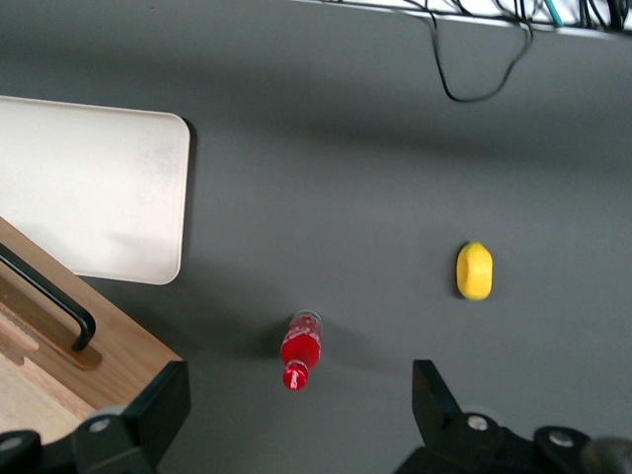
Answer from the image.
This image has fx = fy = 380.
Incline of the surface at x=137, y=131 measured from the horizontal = 1°
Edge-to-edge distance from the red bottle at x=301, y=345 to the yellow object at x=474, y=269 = 212 millimetres
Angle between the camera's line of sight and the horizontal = 84°
